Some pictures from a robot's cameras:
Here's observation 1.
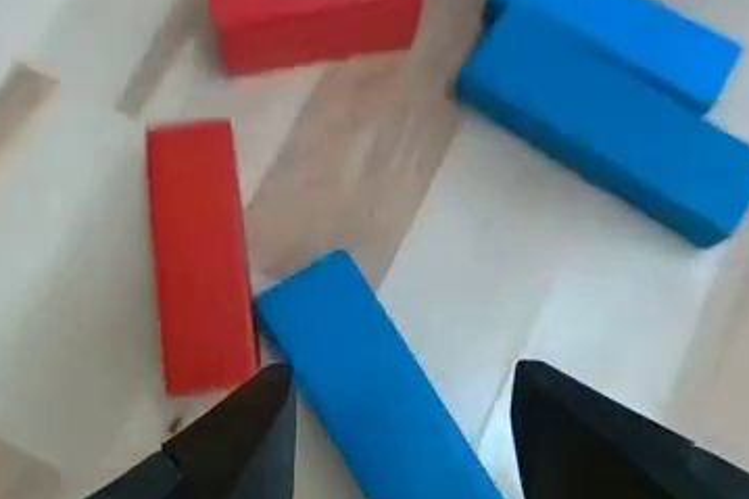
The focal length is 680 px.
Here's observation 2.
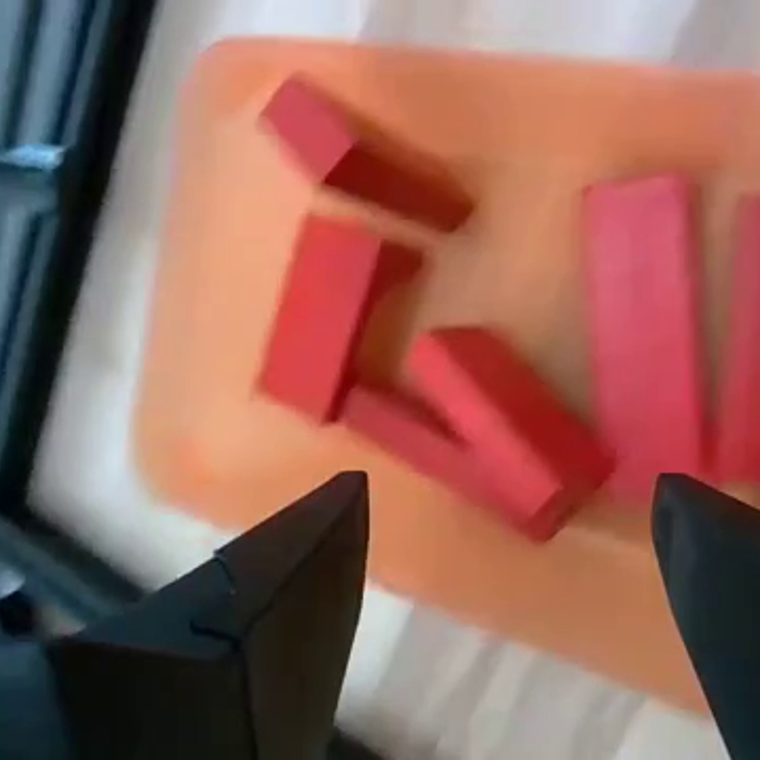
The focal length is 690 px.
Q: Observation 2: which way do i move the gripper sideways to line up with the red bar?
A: right
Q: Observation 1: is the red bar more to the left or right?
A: left
